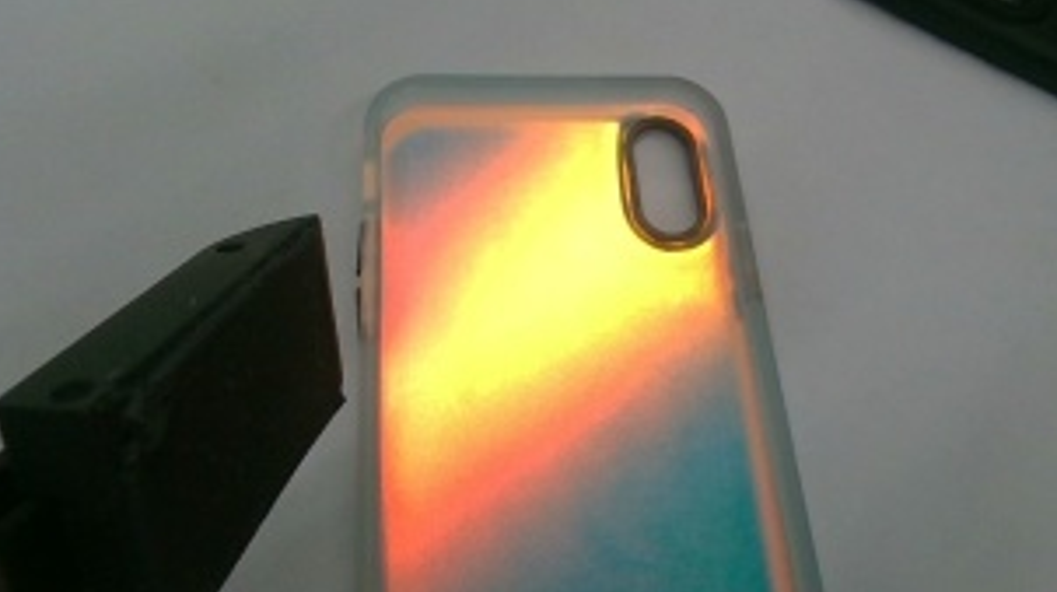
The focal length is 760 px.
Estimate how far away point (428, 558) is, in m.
0.125
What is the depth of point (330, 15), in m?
0.168
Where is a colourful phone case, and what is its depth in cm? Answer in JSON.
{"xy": [572, 390], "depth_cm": 14.2}
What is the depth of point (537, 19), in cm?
17.9
